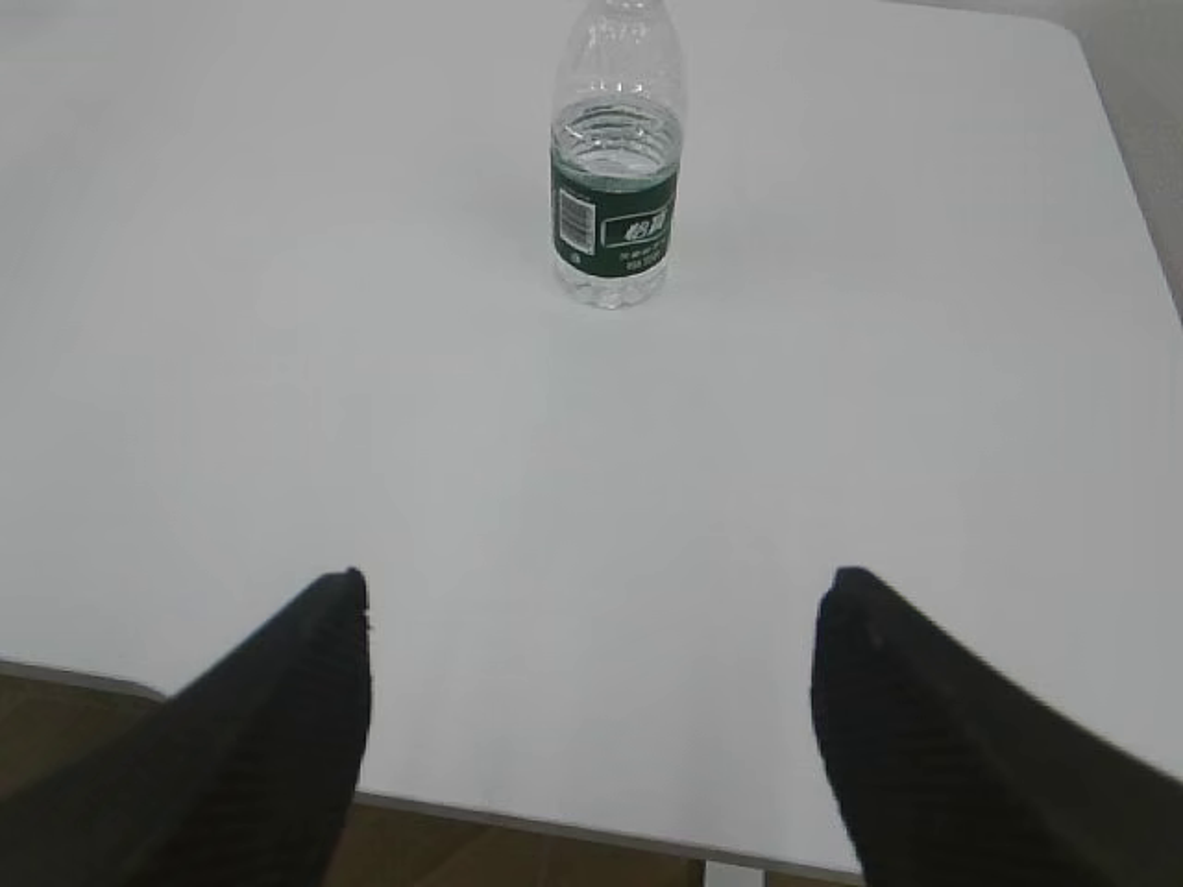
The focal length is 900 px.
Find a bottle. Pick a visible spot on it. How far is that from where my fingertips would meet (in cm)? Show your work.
Where the fingertips would meet: pixel (586, 600), depth ≈ 12.1 cm
Bottle: pixel (618, 121), depth ≈ 38.3 cm
Forward = object depth − fingertip depth = 38.3 − 12.1 = 26.2 cm
Right of the fingertips ≈ 1.1 cm
Down from the fingertips ≈ -14.7 cm
Straight-line distance = √(forward² + right² + down²) = √(26.2² + 1.1² + (-14.7)²) = 30.1 cm
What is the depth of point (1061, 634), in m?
0.368
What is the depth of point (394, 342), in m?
0.447
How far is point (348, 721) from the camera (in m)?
0.108
